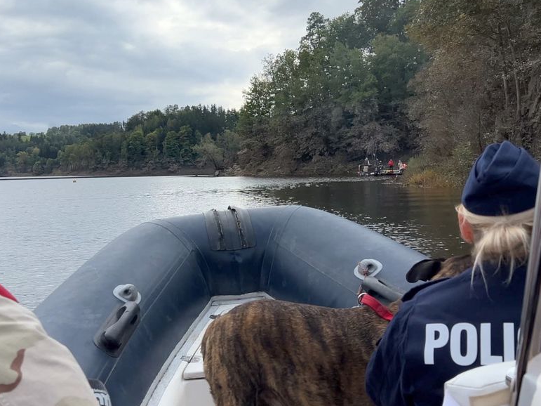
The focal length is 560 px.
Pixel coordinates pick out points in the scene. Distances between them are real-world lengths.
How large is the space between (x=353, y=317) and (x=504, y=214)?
866 mm

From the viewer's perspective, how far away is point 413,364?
132 centimetres

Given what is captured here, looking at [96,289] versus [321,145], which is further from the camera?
[321,145]

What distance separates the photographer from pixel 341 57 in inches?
1869

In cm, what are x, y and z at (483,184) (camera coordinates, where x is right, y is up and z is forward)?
(45, 4, 121)

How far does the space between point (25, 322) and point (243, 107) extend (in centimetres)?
5410

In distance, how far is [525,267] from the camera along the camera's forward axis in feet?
3.98

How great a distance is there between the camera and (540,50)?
61.3 ft

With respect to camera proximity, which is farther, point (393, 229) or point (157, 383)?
point (393, 229)

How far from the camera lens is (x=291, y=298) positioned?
360 cm

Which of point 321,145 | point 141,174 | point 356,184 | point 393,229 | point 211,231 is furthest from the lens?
point 141,174

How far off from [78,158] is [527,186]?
73.5 m

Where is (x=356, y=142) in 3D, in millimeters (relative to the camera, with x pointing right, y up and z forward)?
(6501, 4578, 43095)

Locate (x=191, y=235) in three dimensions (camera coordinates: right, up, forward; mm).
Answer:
(-545, -224, 3803)

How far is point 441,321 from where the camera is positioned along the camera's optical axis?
1.28 meters

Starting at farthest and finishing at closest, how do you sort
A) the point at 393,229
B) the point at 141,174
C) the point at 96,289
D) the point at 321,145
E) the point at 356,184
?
the point at 141,174 > the point at 321,145 > the point at 356,184 > the point at 393,229 > the point at 96,289

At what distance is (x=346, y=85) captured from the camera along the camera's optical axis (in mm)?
46702

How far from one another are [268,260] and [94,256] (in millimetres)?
1171

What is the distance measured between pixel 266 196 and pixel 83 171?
54990mm

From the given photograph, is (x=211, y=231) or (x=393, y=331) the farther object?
(x=211, y=231)

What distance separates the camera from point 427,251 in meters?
9.93

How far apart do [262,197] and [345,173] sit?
22.0 metres

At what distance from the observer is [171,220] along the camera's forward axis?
12.7ft
